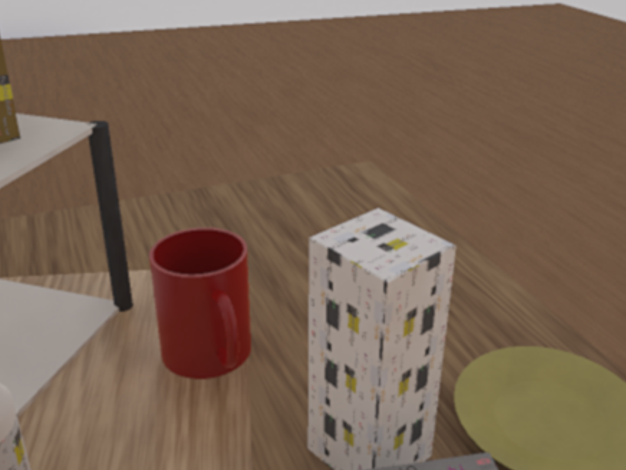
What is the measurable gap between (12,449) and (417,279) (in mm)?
298

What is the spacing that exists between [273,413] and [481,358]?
20.3 centimetres

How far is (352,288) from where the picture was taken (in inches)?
18.15

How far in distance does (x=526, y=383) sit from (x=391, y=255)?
0.266 m

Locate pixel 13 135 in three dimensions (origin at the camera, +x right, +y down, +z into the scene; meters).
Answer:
(-0.259, -0.086, 0.613)

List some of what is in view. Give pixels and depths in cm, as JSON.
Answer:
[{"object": "box", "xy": [375, 341], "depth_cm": 46.1}, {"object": "mug", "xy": [201, 302], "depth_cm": 61.2}]

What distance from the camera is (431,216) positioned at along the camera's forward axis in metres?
0.941

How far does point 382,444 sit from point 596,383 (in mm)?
246

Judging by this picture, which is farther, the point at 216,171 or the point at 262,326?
the point at 216,171

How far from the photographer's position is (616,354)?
175.9 cm

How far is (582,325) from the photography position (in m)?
1.866

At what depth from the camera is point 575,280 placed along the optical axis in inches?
81.10

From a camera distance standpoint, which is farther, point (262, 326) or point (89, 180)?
point (89, 180)

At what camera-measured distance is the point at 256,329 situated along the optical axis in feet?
2.361

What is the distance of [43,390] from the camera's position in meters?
0.642

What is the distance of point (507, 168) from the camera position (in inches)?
109.84

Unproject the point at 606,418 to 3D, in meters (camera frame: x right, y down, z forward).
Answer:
(0.259, 0.162, 0.599)
